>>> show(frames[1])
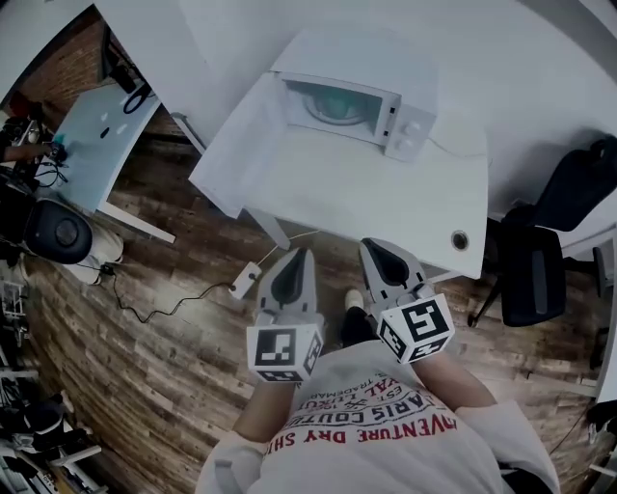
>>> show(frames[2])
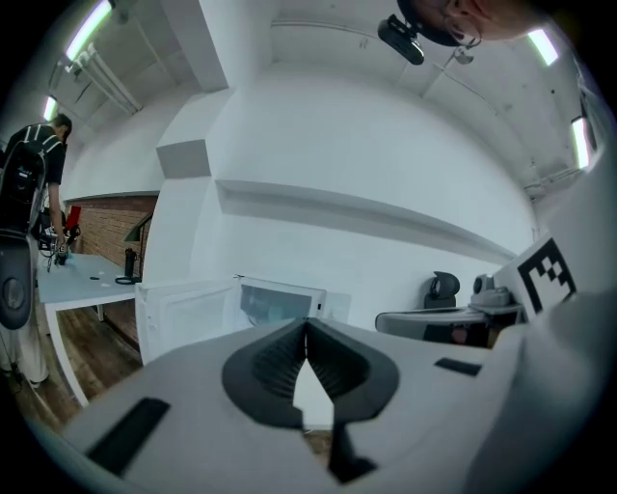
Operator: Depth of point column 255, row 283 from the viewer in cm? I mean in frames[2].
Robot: 51.7 centimeters.
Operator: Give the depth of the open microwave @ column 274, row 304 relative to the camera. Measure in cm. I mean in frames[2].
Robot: 56.2 centimeters.
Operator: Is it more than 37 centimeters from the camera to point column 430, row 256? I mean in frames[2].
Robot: Yes.
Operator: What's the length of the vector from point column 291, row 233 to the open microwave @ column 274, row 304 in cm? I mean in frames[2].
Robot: 41.0 centimeters.
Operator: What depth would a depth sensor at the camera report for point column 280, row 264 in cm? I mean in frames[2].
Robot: 80.7 centimeters.
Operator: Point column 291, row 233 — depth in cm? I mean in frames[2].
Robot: 82.8 centimeters.
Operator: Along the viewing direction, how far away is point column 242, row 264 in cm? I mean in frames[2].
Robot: 79.5 centimeters.
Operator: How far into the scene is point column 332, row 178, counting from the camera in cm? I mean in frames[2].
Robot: 70.1 centimeters.
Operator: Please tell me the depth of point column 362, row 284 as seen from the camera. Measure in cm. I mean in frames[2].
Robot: 82.3 centimeters.
